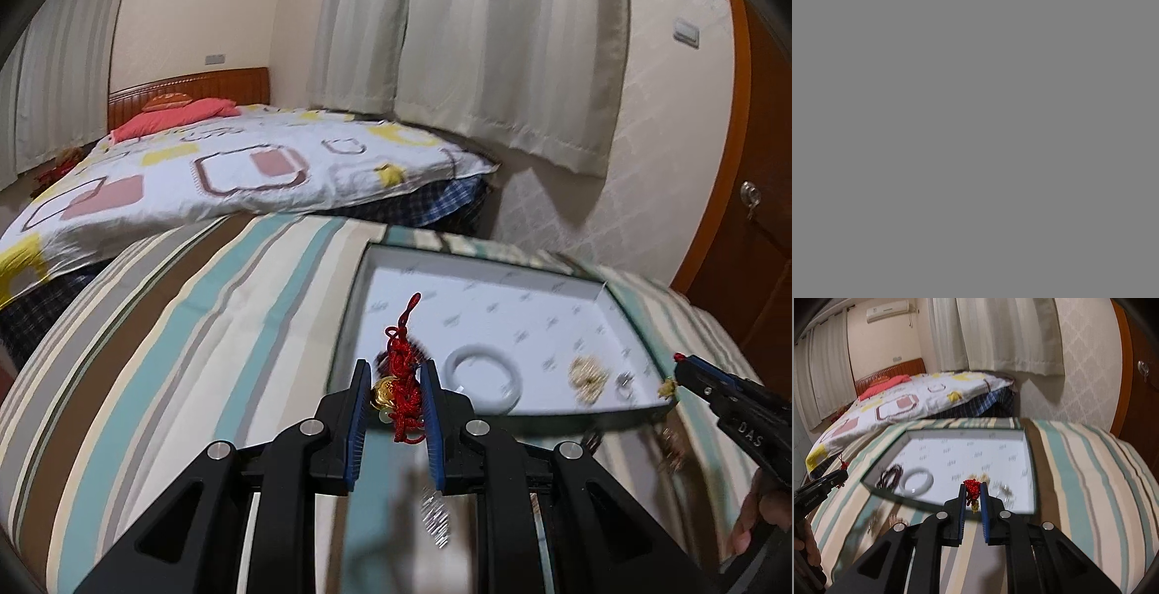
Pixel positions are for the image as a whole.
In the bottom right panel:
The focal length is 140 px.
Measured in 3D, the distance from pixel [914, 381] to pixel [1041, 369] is 1489 millimeters.
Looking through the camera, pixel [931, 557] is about 43 millimeters away.
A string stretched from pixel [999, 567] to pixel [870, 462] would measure 401 millimeters.
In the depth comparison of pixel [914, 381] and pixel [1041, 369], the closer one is pixel [1041, 369].
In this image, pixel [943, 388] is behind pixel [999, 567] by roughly 670 millimeters.
